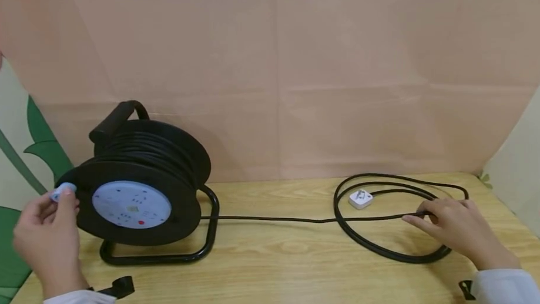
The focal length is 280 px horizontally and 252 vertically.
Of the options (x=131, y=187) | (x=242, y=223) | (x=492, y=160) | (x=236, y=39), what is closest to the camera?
(x=131, y=187)

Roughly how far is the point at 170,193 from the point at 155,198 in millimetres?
26

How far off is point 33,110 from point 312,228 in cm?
63.2

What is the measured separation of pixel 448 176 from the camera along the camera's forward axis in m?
0.728

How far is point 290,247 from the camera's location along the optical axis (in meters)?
0.566

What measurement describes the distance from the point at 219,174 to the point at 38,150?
386mm

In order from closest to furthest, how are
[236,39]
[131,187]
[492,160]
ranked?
[131,187], [236,39], [492,160]

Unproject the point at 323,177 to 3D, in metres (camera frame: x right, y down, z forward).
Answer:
(0.142, 0.075, 0.745)

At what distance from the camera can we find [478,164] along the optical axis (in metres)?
0.724

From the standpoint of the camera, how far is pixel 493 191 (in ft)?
2.236

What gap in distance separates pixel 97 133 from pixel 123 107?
85 mm

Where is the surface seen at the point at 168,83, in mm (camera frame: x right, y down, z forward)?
(-199, -148, 544)

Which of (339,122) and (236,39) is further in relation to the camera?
(339,122)

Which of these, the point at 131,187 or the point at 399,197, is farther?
the point at 399,197

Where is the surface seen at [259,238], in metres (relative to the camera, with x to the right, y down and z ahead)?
(-0.022, 0.200, 0.585)

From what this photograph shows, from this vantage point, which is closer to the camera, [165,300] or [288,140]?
[165,300]

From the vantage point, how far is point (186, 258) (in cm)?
55.6

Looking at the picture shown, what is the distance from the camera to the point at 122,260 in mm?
550

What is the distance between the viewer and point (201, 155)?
0.549 metres

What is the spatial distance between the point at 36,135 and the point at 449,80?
847 millimetres

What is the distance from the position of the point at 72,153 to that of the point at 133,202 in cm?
31.3

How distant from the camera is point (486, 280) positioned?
1.262 feet

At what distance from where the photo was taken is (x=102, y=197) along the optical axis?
1.471 ft
